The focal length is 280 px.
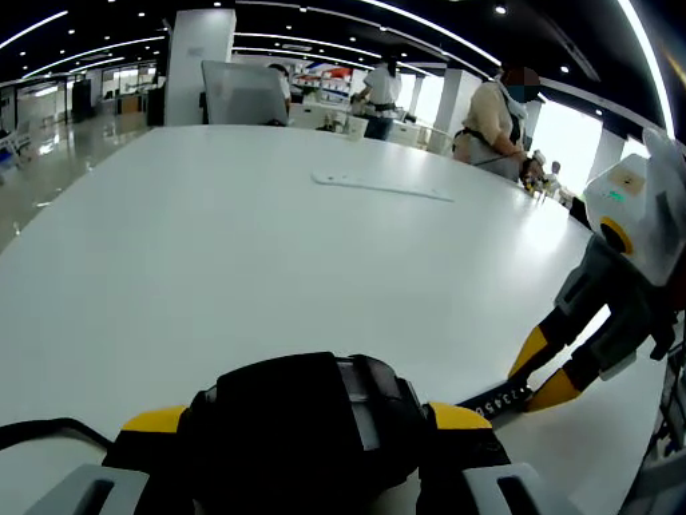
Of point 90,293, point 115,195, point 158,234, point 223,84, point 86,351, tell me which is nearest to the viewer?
point 86,351

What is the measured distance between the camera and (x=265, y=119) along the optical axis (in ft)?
3.628

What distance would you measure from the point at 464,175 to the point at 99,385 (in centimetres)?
106.0

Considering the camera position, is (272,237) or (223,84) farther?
(223,84)

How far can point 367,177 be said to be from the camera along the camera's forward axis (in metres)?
0.566

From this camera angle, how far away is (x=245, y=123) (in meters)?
1.024

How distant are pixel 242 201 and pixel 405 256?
220 millimetres

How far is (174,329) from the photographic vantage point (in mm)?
166

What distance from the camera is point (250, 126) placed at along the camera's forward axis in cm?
90.9

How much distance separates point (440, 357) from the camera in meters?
0.203

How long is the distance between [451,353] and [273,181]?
0.365m

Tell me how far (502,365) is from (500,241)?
31.5 cm

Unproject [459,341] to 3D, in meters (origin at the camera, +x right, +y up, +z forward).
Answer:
(0.102, -0.070, 0.222)

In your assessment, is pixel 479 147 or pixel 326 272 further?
pixel 479 147

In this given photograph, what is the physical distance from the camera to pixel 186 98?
9.310 ft

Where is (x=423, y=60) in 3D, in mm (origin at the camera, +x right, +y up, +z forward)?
(1812, 4226, 4839)

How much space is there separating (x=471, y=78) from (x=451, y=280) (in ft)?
19.723

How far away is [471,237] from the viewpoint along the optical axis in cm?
43.0

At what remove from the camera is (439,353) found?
20.6 centimetres

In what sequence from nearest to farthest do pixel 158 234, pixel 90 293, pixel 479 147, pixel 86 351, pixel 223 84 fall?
pixel 86 351, pixel 90 293, pixel 158 234, pixel 223 84, pixel 479 147

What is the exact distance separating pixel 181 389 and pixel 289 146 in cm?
67.4

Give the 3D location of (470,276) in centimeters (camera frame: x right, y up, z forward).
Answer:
(15.6, -2.0, 32.1)

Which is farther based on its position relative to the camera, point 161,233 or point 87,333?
point 161,233
